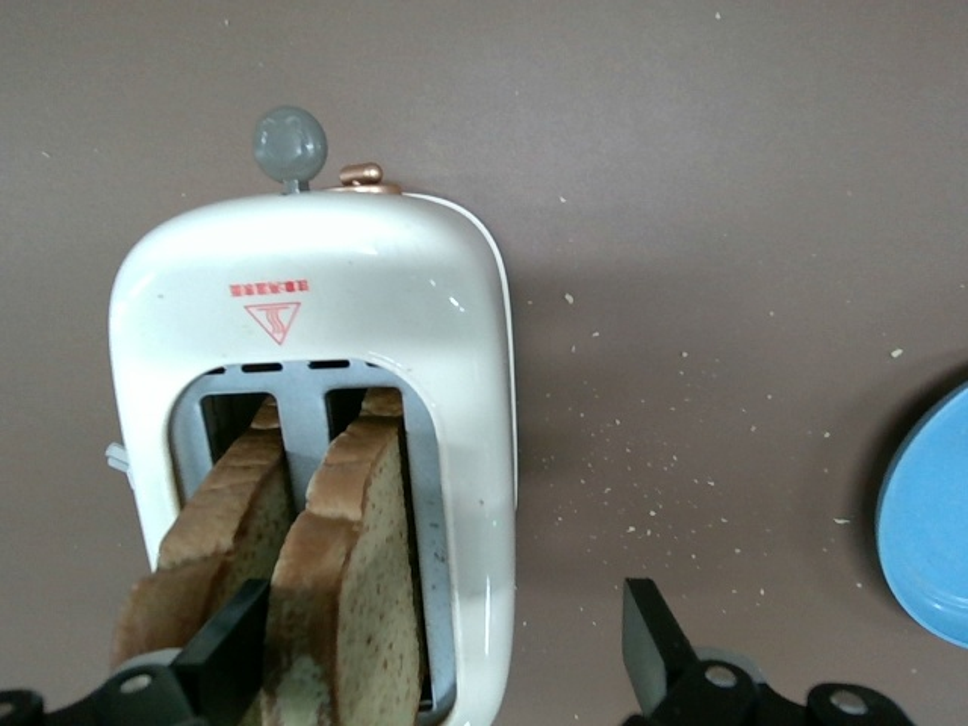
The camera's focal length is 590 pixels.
What depth would a depth sensor at the camera report for the blue plate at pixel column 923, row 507?
[a] 0.359 metres [b] 0.597 metres
a
What depth would a depth sensor at the camera report for the bread slice at pixel column 341, row 628?
[a] 0.078 metres [b] 0.438 metres [c] 0.247 metres [d] 0.139 metres
d
Horizontally speaking, is the blue plate right of the tool tip?
[a] Yes [b] No
a
left or right of the gripper, the bread slice at pixel column 341, row 628?
[a] right [b] left
b
